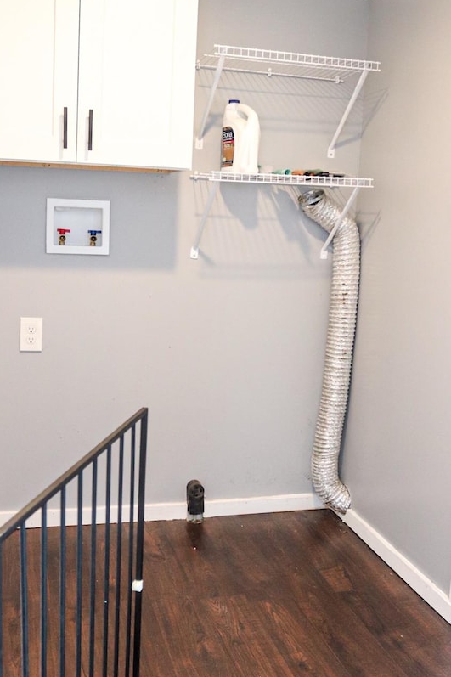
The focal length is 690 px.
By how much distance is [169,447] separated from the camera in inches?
118

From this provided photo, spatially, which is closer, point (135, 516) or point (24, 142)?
point (24, 142)

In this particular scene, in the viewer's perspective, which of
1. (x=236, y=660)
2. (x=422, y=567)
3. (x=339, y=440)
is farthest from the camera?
(x=339, y=440)

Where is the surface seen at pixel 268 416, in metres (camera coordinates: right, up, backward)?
(0.19, -0.35, -3.10)

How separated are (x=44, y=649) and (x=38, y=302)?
66.6 inches

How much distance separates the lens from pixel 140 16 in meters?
2.31

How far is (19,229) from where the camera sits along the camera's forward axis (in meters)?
2.68

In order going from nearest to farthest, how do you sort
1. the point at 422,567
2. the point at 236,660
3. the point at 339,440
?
the point at 236,660
the point at 422,567
the point at 339,440

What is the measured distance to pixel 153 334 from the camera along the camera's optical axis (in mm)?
2896

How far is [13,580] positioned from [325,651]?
44.0 inches

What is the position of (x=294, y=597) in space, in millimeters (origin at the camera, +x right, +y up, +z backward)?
(245, -922, -2497)

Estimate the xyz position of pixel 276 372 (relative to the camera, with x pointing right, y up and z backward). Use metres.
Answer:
(0.22, -0.15, -3.07)

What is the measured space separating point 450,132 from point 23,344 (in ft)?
5.84

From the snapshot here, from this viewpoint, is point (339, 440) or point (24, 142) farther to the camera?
point (339, 440)

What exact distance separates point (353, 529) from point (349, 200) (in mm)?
1408

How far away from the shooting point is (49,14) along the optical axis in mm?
2236

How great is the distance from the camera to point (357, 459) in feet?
9.93

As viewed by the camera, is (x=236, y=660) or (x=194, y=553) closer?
(x=236, y=660)

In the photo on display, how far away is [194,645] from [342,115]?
7.06 ft

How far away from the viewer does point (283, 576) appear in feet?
8.64

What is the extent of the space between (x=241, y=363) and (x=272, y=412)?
272 mm

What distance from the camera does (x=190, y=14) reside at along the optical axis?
2.35 m

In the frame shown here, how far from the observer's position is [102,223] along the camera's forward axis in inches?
109
